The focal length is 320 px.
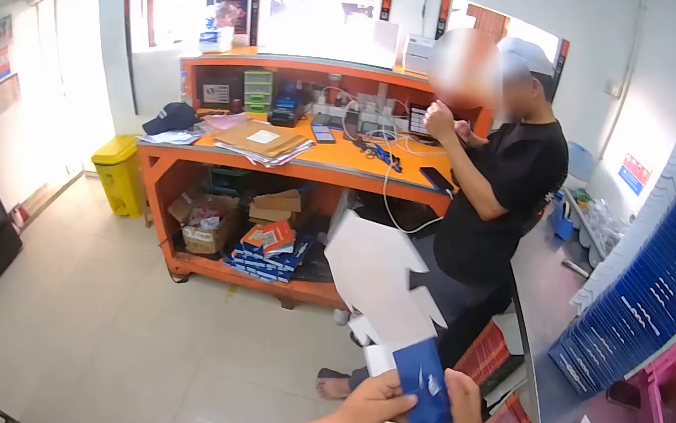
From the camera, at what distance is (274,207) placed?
1837mm

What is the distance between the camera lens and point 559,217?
3.554 feet

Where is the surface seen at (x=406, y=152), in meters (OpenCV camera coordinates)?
(0.282, -0.247, 1.277)

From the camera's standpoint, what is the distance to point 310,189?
70.09 inches

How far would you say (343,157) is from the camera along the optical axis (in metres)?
1.20

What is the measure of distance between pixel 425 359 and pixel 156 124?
1.43 m

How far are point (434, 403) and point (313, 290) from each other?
1.38 m

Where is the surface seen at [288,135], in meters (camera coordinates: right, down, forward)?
(-0.202, -0.319, 1.274)

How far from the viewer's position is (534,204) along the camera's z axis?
0.80 meters

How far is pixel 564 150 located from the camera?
2.484 ft

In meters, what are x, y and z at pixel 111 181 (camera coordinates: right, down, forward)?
(-1.771, -0.299, 2.013)

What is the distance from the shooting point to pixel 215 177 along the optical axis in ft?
6.23

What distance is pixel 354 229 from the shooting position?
0.40m

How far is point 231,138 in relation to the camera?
47.13 inches

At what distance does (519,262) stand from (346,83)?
117.4 centimetres

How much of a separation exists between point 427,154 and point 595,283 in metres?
0.86

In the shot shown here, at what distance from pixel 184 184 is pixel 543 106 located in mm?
1740
